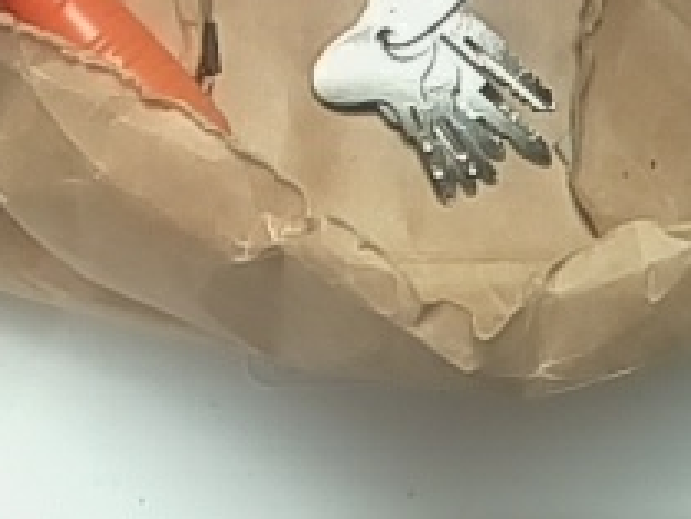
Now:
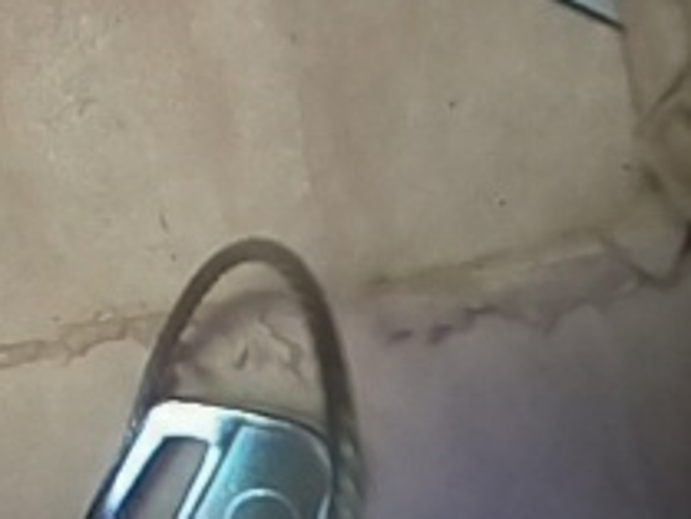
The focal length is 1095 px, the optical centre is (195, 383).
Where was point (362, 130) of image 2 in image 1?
out of view
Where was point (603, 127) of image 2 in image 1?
out of view
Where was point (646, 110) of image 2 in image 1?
out of view
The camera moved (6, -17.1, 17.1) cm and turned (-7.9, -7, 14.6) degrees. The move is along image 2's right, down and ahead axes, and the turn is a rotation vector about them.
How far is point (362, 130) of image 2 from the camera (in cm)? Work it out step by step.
Same point in image 1: out of view, so can't triangulate
Depth ≈ 8.4 cm
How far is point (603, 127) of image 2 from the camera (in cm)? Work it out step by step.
Same point in image 1: out of view, so can't triangulate
Depth ≈ 8.1 cm
